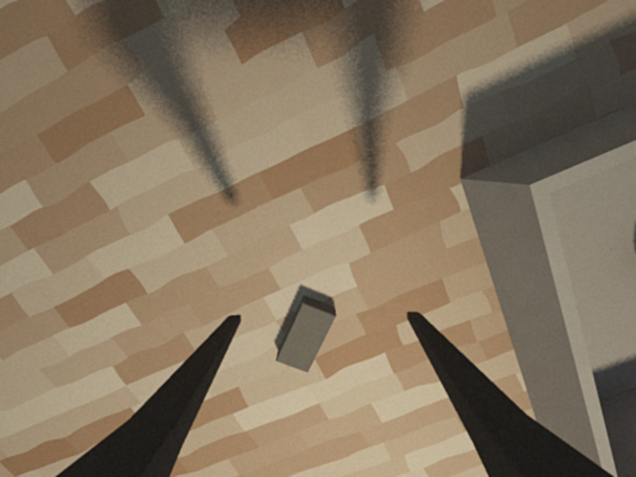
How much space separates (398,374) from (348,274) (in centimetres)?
9.2

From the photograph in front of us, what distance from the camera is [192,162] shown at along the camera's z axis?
0.177 meters

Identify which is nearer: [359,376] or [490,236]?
[490,236]

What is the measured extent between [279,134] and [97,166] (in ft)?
0.384

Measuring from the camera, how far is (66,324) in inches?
8.07

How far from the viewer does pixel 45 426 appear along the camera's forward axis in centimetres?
22.8

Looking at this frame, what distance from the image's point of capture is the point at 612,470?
0.162 meters

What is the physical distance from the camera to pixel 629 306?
0.200 m

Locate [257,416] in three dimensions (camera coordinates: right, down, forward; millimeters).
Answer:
(-49, 144, 226)

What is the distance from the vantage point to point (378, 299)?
0.659 feet

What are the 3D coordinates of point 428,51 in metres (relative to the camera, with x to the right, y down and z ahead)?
(0.064, -0.108, 0.162)

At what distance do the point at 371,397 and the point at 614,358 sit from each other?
0.604ft

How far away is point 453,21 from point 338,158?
0.098 m

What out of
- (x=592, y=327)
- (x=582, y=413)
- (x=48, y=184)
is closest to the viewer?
(x=582, y=413)

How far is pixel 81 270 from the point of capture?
19.5cm

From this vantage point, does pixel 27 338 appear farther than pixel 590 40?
Yes

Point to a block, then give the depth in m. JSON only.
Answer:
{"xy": [306, 333], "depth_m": 0.193}

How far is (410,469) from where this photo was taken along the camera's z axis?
0.790ft
